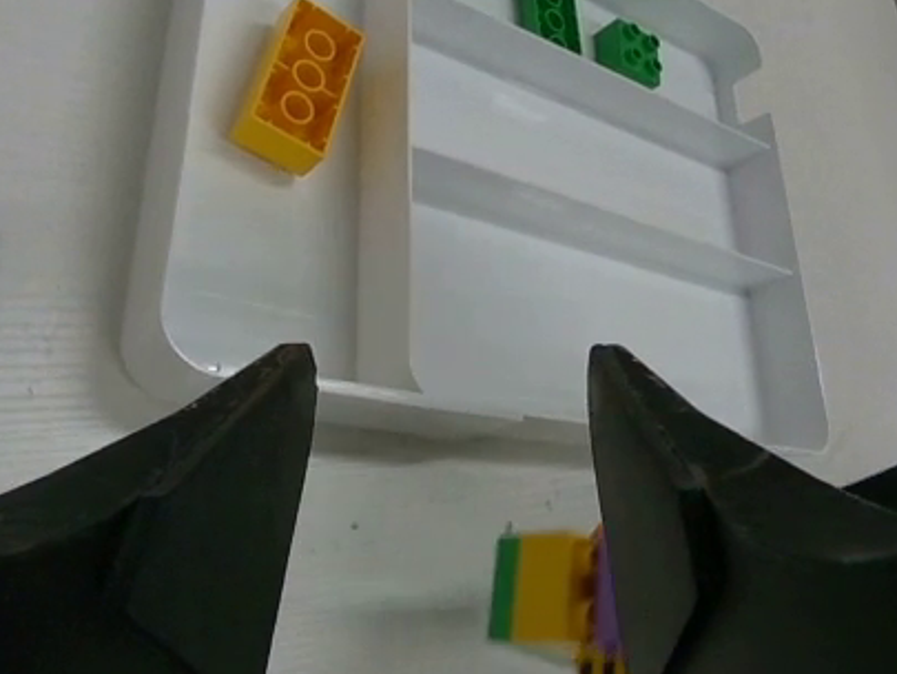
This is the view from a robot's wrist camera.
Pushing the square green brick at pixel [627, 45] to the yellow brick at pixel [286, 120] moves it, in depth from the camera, closer
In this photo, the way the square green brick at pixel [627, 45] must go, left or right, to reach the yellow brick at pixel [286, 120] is left.
